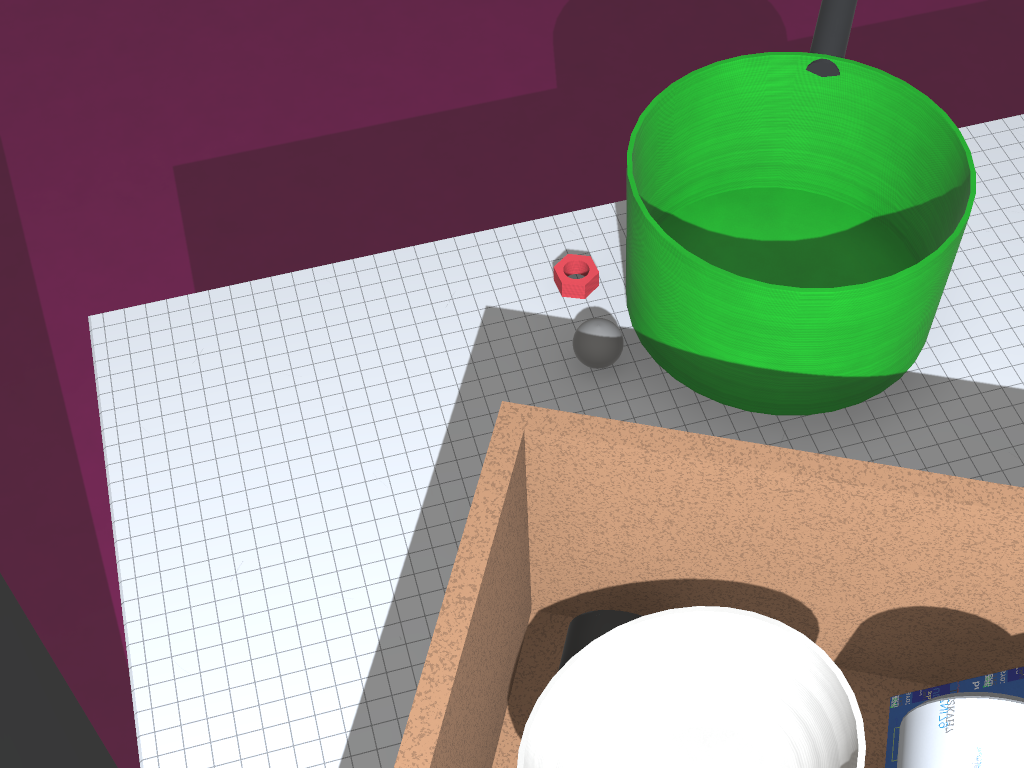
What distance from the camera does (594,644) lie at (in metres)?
0.686

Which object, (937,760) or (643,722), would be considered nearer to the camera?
(937,760)

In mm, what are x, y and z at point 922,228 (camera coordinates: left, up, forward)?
(-260, 99, 919)

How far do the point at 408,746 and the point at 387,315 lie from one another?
0.409 m

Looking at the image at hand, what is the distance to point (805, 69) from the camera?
0.907 m

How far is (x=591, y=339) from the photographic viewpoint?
0.876 m

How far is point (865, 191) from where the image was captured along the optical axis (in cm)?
95.5

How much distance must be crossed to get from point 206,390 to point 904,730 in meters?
0.480

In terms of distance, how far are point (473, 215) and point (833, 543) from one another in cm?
164.4

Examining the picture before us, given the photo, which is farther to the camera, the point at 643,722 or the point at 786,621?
the point at 786,621

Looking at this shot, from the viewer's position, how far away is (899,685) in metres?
0.758

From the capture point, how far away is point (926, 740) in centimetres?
58.5

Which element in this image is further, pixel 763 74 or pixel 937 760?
pixel 763 74

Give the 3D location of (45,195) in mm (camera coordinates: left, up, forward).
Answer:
(749, 303, 2329)

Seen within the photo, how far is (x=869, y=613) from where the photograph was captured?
28.21 inches

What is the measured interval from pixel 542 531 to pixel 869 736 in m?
0.199

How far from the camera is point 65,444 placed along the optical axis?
2.022 meters

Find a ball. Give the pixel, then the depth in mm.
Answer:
(598, 343), 875 mm
